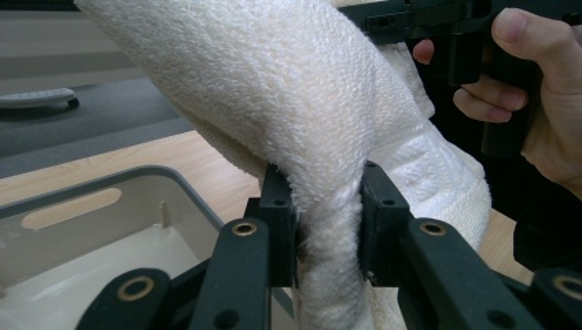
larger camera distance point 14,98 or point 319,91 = point 14,98
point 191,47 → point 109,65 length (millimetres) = 1492
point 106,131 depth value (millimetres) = 1515
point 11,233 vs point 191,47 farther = point 11,233
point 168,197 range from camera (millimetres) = 348
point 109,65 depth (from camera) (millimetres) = 1288
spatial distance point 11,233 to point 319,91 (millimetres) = 332
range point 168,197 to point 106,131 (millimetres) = 1431
